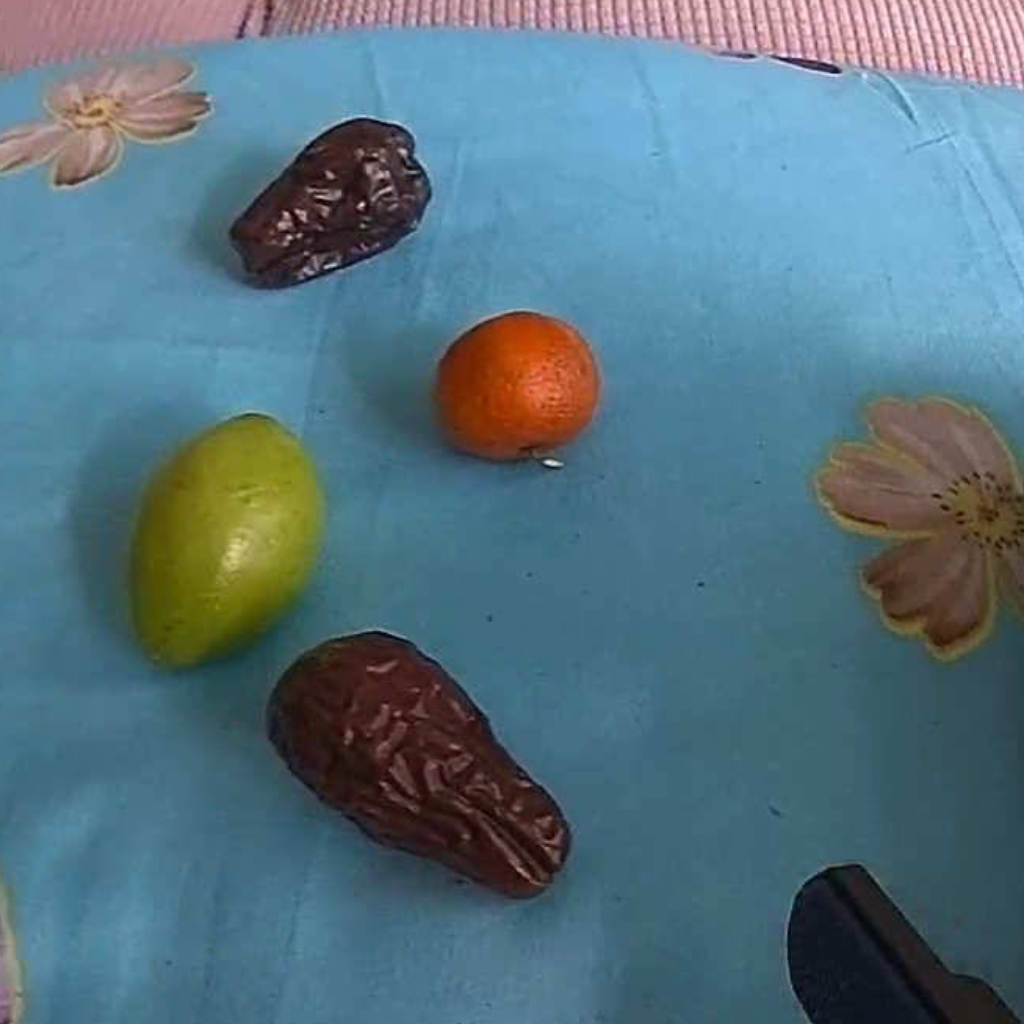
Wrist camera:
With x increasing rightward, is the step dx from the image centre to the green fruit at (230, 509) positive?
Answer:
no
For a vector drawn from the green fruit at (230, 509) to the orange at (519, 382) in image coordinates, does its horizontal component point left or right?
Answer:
right
